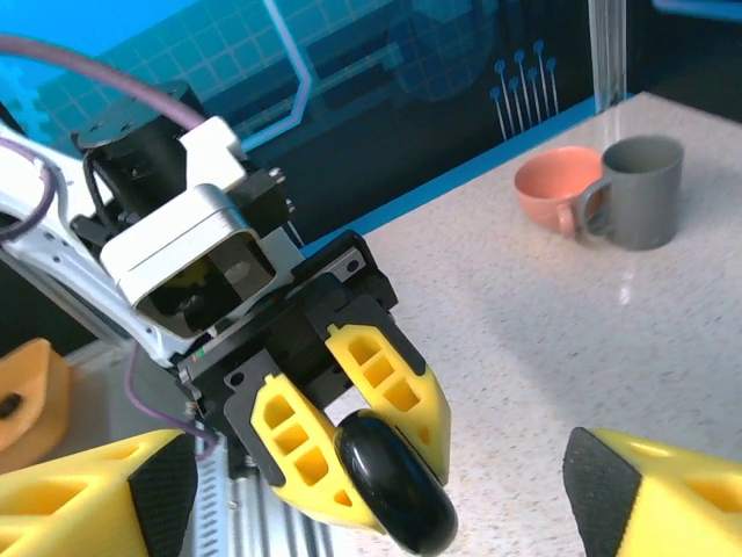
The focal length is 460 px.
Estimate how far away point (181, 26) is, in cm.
61.8
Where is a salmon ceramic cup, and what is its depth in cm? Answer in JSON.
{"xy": [550, 182], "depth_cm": 64.3}
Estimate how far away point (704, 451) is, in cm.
38.2
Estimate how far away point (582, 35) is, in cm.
78.5
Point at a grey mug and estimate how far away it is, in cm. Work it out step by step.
Location: (630, 208)
Edges: (625, 247), (634, 137)
Size in the image = √((634 − 625)² + (247 − 137)²) = 110 px
Physical size ≈ 12.9 cm
Distance = focal length × physical size ÷ size in the image = 460 × 12.9 ÷ 110 = 53.9 cm
